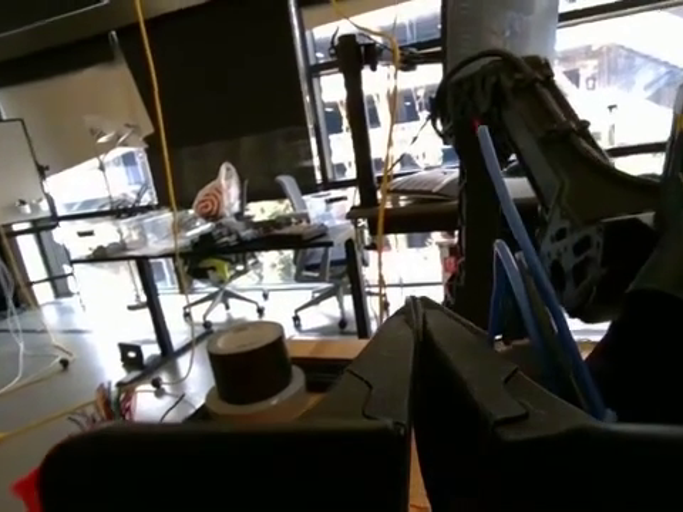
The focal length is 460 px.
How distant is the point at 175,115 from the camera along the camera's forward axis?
359.3 centimetres

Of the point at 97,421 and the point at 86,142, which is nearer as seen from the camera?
the point at 97,421

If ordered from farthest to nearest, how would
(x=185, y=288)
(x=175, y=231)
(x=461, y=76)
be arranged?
(x=185, y=288) > (x=175, y=231) > (x=461, y=76)

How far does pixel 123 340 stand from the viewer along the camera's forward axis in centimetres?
345.0

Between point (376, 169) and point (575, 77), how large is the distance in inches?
96.07

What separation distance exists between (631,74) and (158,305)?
3.275 meters

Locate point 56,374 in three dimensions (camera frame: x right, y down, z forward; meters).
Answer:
(-1.821, 0.762, 3.022)

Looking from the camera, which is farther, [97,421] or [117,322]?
[117,322]

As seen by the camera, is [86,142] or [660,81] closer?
[660,81]

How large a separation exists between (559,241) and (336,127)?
3.250m

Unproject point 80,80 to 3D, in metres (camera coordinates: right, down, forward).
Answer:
(-1.968, -1.328, 3.581)

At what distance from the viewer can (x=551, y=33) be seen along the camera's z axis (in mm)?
1242

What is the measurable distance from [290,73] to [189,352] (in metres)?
2.063

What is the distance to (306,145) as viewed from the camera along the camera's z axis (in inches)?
136.04

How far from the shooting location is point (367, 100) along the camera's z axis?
1.068 meters

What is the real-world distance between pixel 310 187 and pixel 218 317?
47.37 inches

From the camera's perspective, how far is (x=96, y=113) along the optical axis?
3.601 metres

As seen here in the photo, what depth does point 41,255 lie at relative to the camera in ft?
13.326

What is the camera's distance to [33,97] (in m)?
3.677

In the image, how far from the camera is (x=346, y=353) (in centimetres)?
77.9

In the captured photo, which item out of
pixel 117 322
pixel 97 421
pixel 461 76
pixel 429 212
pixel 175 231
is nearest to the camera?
pixel 461 76

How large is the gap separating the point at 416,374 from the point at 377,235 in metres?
0.979

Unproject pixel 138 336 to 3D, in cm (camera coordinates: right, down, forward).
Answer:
(-148.4, 59.2, 345.2)
